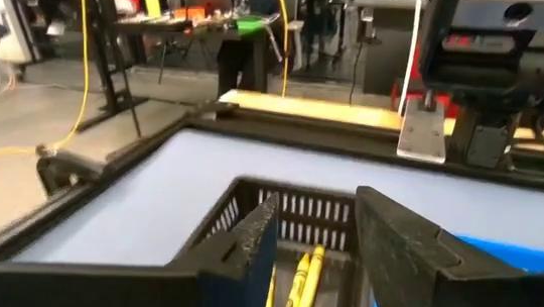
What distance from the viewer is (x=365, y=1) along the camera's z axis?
2.395 ft

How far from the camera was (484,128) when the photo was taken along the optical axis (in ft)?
1.044

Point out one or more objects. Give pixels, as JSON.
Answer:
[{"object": "black tray", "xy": [219, 225]}]

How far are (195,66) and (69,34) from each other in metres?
1.644

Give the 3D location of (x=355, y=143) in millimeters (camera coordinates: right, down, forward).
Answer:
(101, -12, 393)

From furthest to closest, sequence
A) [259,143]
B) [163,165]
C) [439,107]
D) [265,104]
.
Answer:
[265,104] > [439,107] > [259,143] > [163,165]

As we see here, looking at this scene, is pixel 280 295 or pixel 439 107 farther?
pixel 439 107

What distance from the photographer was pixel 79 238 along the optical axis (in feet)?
0.923

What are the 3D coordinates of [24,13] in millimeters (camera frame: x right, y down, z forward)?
(-2627, -1483, 3459)

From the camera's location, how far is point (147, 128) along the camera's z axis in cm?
237.1

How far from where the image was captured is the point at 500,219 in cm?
28.0

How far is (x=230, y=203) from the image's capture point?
251mm

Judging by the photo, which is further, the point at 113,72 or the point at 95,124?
the point at 113,72

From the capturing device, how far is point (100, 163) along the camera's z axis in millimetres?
346

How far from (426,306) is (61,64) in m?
4.611

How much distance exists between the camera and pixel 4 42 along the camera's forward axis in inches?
137.20

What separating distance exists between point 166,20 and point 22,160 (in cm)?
125.9

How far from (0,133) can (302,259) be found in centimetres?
292.6
